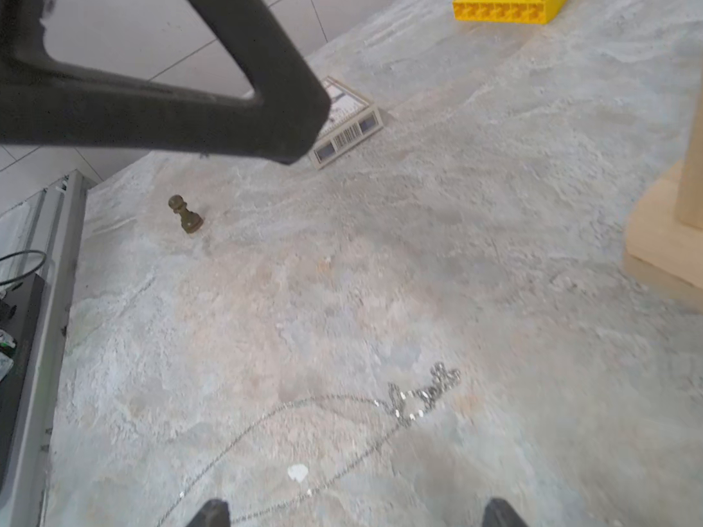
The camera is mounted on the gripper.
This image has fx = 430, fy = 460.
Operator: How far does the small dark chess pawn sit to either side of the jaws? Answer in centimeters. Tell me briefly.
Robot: Just about 13 cm to the left.
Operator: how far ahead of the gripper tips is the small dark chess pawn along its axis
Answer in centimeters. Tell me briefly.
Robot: Approx. 26 cm.
